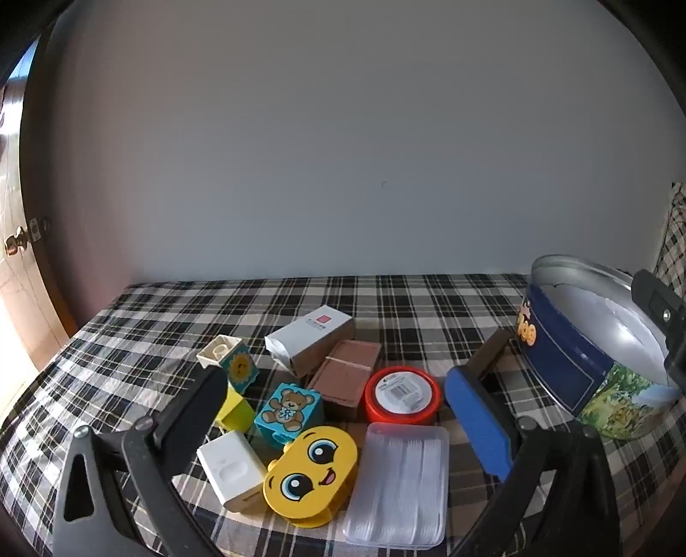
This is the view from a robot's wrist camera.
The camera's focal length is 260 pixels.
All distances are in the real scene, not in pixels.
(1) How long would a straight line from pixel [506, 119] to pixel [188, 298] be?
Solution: 55.6 cm or so.
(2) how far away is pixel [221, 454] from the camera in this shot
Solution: The depth is 13.1 cm.
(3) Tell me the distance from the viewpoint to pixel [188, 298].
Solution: About 36.6 cm.
